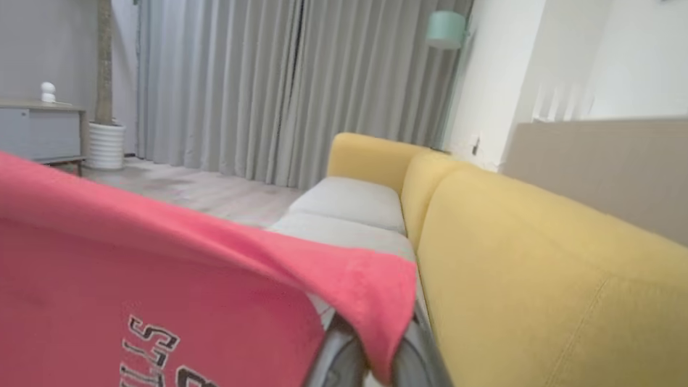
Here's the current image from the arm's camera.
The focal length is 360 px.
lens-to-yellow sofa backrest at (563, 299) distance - 0.39 m
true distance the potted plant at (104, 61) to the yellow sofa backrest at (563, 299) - 3.59 m
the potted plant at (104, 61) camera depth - 3.05 m
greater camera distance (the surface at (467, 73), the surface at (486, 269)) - The surface at (467, 73)
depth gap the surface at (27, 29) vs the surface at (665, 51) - 1.49 m
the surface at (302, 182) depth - 3.71 m
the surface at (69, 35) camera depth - 2.91 m
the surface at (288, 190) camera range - 3.60 m
